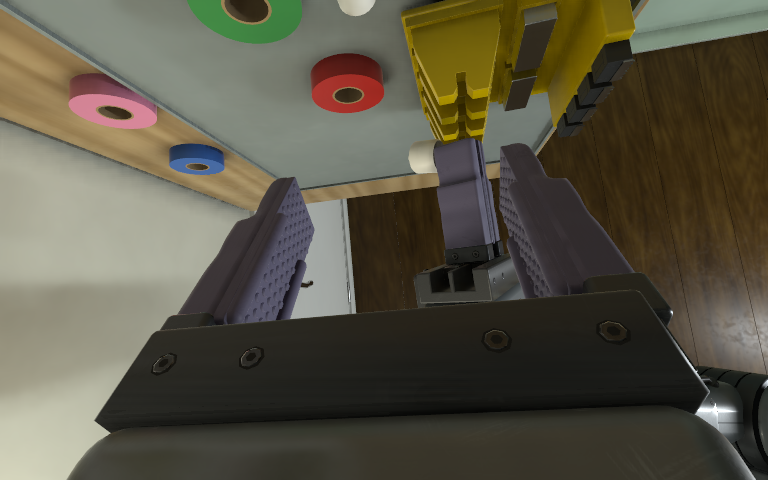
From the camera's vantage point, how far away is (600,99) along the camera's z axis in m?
0.289

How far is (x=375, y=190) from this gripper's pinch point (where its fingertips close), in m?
0.615

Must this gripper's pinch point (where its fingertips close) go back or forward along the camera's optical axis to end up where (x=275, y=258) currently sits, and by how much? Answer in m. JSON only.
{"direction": "back", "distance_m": 0.030}

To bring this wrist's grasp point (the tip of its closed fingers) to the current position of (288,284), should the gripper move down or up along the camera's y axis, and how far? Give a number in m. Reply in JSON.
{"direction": "down", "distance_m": 0.036}

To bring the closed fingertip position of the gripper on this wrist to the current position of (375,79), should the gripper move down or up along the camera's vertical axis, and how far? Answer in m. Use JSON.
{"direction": "up", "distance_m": 0.118}

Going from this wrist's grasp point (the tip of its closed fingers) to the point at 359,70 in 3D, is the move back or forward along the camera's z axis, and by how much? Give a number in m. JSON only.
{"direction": "forward", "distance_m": 0.153}

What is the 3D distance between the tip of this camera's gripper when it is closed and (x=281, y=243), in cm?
5.3

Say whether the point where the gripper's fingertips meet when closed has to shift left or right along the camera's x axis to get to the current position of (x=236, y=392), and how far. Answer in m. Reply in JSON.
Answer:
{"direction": "left", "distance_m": 0.031}

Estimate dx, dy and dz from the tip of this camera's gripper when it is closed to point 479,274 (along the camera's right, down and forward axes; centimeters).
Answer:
(5.0, 4.0, 6.3)

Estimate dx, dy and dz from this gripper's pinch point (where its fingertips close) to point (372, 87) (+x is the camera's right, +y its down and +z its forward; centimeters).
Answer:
(-1.6, -11.5, 17.3)

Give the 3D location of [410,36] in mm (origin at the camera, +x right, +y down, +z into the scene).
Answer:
(20, -150, 269)

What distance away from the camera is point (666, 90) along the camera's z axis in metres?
1.650

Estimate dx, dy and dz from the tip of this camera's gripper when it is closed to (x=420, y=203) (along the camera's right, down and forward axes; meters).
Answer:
(0.170, -0.156, 1.617)

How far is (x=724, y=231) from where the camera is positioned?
1546 millimetres

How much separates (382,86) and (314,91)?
60mm

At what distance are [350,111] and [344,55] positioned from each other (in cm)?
6.5

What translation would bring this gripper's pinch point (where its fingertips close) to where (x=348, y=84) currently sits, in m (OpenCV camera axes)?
(-0.037, -0.114, 0.164)

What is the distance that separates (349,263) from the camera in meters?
1.692

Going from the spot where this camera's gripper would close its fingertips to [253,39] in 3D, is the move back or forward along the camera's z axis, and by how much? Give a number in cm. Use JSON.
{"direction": "forward", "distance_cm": 9.9}

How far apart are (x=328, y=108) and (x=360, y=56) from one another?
0.209 ft
